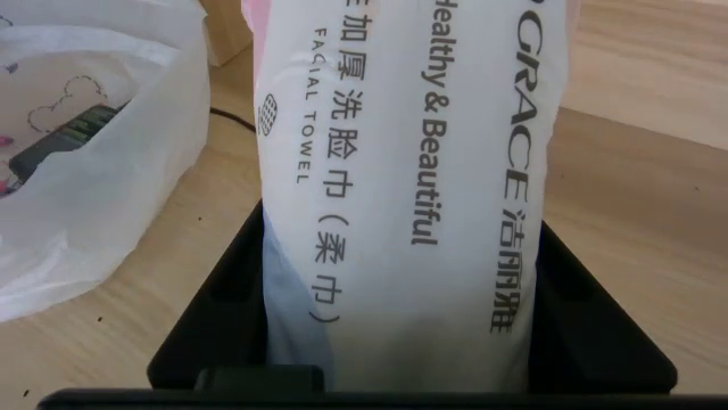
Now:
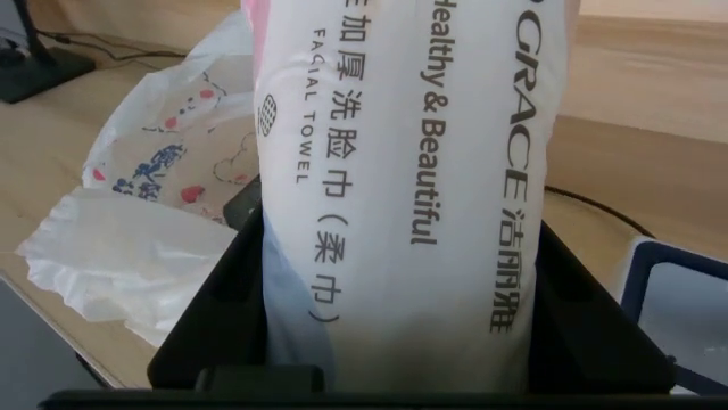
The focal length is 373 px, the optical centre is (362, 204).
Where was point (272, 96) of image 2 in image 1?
moved
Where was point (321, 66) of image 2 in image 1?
moved
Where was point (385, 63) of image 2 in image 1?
moved
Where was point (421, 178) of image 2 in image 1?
moved
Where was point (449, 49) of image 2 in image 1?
moved
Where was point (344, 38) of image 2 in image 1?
moved
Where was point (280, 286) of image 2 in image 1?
moved
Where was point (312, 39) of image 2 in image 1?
moved
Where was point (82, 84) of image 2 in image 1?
out of view
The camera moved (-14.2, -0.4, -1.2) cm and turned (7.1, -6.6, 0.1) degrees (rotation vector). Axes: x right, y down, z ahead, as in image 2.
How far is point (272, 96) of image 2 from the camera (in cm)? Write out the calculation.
Same point in image 1: it moved, so can't triangulate
Depth by eye ≈ 8.4 cm
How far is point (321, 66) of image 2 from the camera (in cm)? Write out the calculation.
Same point in image 1: it moved, so can't triangulate
Depth by eye ≈ 7.9 cm
